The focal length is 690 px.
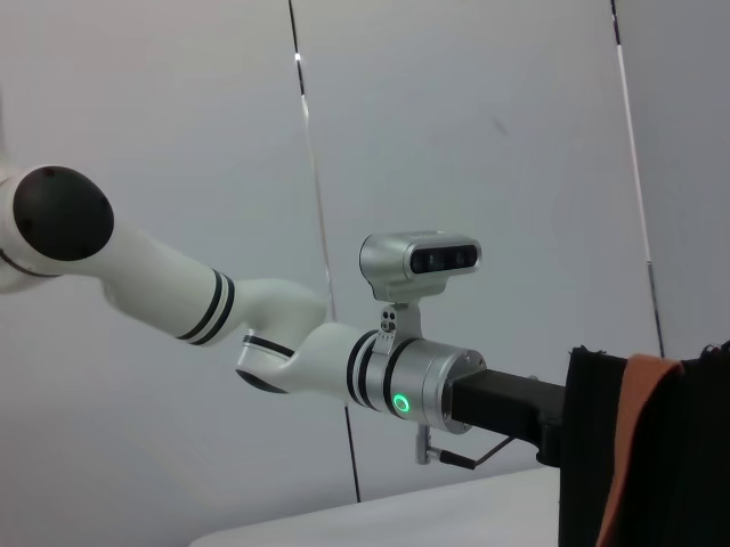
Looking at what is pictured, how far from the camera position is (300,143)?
840 millimetres

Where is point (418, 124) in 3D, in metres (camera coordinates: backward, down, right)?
(-0.863, -0.188, 0.056)

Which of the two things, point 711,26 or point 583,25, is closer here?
point 711,26

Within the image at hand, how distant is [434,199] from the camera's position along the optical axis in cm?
86.5

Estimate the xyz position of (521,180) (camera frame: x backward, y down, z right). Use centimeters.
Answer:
(-88.2, -12.1, 19.0)

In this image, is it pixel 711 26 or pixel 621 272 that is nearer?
pixel 711 26

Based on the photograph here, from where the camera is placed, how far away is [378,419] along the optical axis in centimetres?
84.8

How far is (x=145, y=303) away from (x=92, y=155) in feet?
1.197

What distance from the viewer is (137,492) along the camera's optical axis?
80.8 cm

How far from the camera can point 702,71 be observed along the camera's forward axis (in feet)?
2.577

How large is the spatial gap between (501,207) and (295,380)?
16.77 inches

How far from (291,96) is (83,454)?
48.5cm

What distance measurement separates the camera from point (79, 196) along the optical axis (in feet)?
1.519

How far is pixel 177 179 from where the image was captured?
81.7 centimetres

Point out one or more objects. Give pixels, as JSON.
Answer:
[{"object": "orange strap", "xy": [627, 440]}]

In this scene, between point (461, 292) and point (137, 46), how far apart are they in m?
0.486

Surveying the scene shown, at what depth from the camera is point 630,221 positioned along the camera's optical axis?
0.904 m
